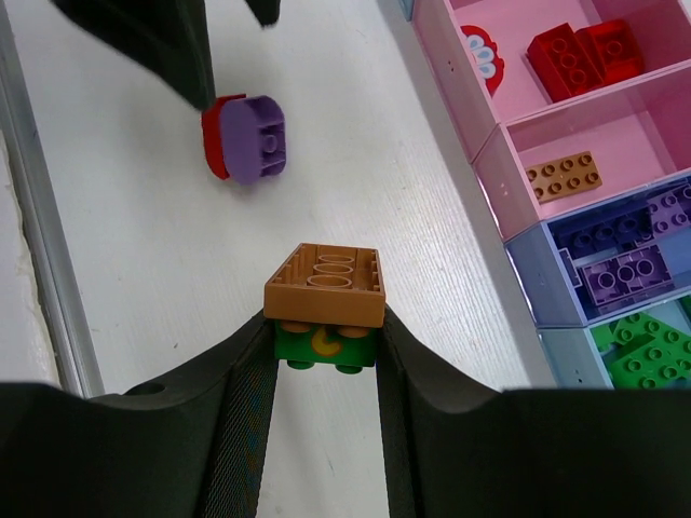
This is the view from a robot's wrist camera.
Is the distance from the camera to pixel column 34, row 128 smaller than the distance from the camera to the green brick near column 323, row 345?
No.
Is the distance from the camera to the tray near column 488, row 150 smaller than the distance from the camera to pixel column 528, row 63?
Yes.
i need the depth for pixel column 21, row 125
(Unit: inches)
15.2 in or so.
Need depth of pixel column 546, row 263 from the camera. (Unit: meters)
0.293 m or so.
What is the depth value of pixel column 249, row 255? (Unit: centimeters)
Roughly 36.0 cm from the viewpoint.
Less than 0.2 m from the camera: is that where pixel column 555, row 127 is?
No.
